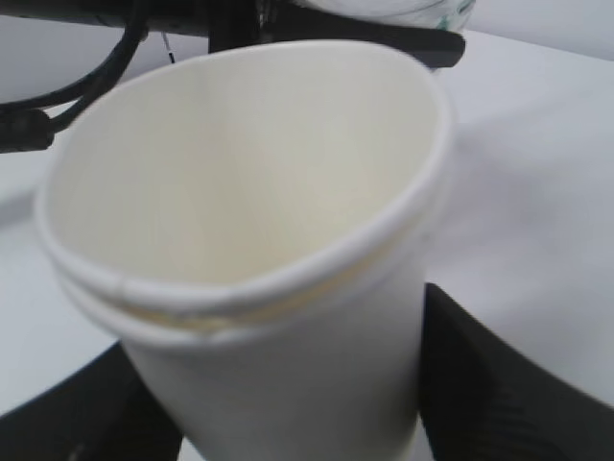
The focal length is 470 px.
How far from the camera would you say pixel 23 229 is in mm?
360

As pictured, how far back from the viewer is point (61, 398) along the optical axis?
7.2cm

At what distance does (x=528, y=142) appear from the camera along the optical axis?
1.057 ft

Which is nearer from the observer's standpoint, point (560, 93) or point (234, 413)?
point (234, 413)

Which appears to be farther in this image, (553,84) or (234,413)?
(553,84)

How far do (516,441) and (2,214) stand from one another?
426mm

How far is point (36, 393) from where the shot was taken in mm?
220

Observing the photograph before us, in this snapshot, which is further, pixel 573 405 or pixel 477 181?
pixel 477 181

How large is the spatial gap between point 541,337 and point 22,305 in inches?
10.86

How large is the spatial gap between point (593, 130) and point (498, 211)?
114 mm

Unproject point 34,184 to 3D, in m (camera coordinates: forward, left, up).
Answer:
(0.428, 0.248, 0.025)

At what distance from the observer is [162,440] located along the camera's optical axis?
8.6 centimetres

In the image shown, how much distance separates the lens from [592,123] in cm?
32.8

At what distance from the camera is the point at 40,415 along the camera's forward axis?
6.7 cm

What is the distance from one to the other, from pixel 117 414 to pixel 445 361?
0.06m

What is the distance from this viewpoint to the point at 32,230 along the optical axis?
354mm

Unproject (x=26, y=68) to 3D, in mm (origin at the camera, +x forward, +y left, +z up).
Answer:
(574, 342, 175)
